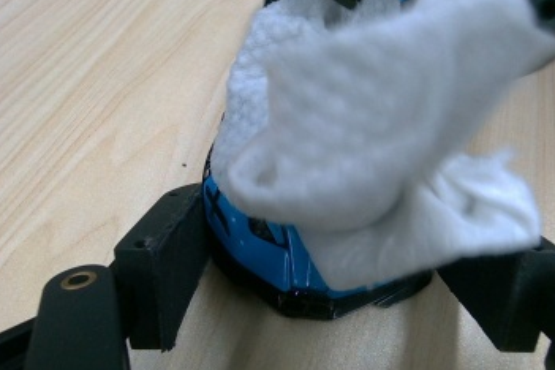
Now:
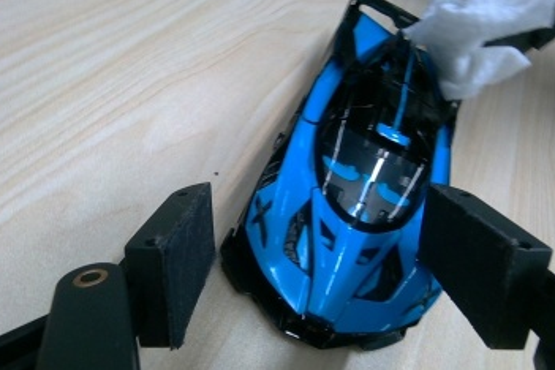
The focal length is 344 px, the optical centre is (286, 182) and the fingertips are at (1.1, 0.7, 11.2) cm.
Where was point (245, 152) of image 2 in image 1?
[211, 135]
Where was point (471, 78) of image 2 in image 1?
out of view
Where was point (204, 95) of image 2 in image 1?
[162, 92]
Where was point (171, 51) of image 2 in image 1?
[125, 61]
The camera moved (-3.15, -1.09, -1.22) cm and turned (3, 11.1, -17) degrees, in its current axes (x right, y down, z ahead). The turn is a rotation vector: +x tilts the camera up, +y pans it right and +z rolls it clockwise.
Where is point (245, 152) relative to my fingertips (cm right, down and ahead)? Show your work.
Match in image 1: (211, 135)
Lens distortion: small
With the camera's turn undone = (211, 135) rotated by (-3, -11.1, 17) degrees = (155, 120)
Parallax in x = 155 - 245 = -90 px
Pixels from centre = 155 - 286 = -131 px
Depth = (focal length * move right - pixels from centre * move ahead) / parallax = (344 * (-3.15) - (-131) * (-1.22)) / (-90) = (-1083.6 - 159.82) / (-90) = -1243.42 / (-90) = 13.8 cm
Right of the camera = (x - centre x) * depth / focal length = (245 - 286) * 13.8 / 344 = -1.6 cm
Down from the camera = (y - centre y) * depth / focal length = (152 - 182) * 13.8 / 344 = -1.2 cm
Offset = (right, down, depth) - fingertips = (-1.6, -1.2, 13.8) - (1.1, 0.7, 11.2) = (-2.7, -1.9, 2.6) cm
If I closed now, would that point be between the fingertips? no
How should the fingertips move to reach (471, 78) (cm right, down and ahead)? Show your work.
Match in image 1: out of view, so can't triangulate
Depth by eye: about 11.7 cm
Right of the camera = (x - centre x) * depth / focal length = (471 - 286) * 11.7 / 344 = 6.3 cm
Down from the camera = (y - centre y) * depth / focal length = (78 - 182) * 11.7 / 344 = -3.5 cm
Offset = (right, down, depth) - fingertips = (6.3, -3.5, 11.7) - (1.1, 0.7, 11.2) = (5.2, -4.2, 0.5) cm
If I closed now, would that point be between the fingertips? no
